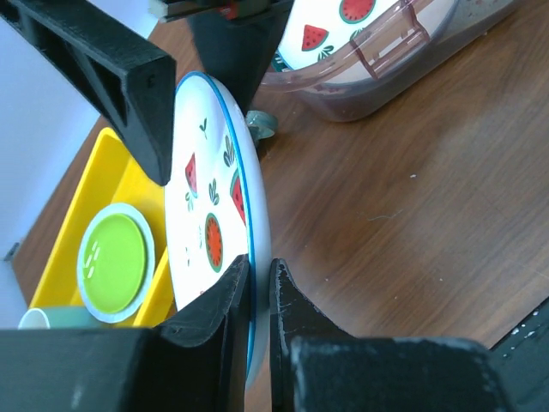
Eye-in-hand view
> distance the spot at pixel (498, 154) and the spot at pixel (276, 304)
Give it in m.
0.330 meters
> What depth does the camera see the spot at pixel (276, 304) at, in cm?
9.0 centimeters
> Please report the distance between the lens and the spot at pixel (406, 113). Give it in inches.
14.7 inches
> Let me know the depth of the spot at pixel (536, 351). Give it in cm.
28.9 centimeters
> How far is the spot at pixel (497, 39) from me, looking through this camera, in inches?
13.4 inches
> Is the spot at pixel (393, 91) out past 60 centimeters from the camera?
no
